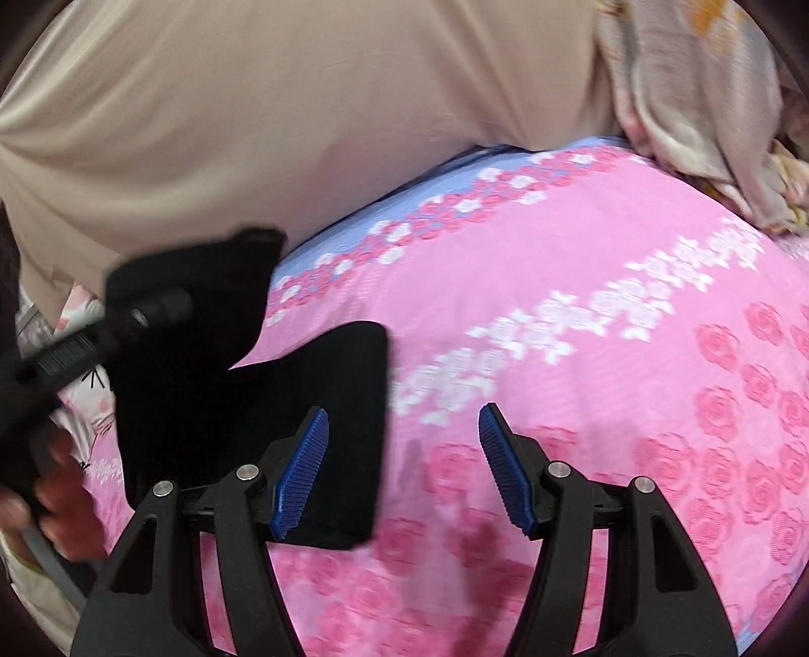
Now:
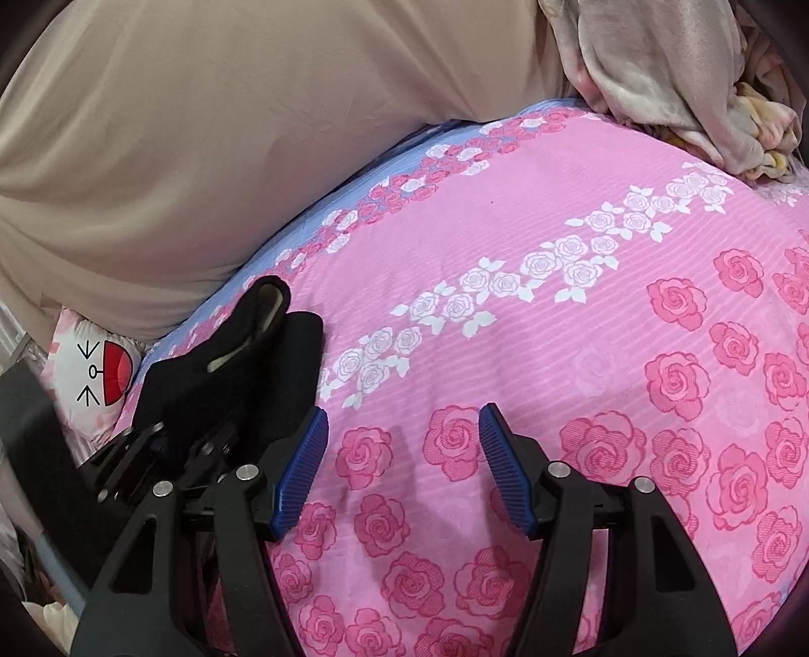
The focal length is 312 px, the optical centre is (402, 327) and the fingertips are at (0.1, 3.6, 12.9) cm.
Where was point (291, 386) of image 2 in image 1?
[350, 394]
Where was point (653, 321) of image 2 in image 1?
[699, 360]
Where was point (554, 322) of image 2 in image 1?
[624, 356]
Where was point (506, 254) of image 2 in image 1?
[575, 290]
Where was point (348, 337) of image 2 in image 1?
[422, 354]
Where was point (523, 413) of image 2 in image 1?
[602, 433]
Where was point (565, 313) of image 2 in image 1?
[632, 348]
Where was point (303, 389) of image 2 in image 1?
[367, 399]
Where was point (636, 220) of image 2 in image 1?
[684, 270]
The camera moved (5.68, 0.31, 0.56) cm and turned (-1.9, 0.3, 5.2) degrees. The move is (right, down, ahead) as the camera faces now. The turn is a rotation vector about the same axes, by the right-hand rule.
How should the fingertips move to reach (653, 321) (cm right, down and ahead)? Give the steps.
Match in image 1: (699, 360)
Lens distortion: too large to triangulate
Depth by eye ≈ 11.9 cm
Right of the camera ≈ 12.6 cm
Down from the camera ≈ -0.3 cm
Offset = (right, down, depth) - fingertips = (12.6, -0.3, 11.9) - (0.1, 3.6, 12.9) = (12.5, -3.9, -1.0) cm
Between the fingers? no
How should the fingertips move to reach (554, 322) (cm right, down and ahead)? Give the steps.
Match in image 1: (624, 356)
Lens distortion: too large to triangulate
Depth by eye ≈ 15.2 cm
Right of the camera ≈ 8.1 cm
Down from the camera ≈ -0.2 cm
Offset = (right, down, depth) - fingertips = (8.1, -0.2, 15.2) - (0.1, 3.6, 12.9) = (8.0, -3.8, 2.3) cm
Between the fingers? no
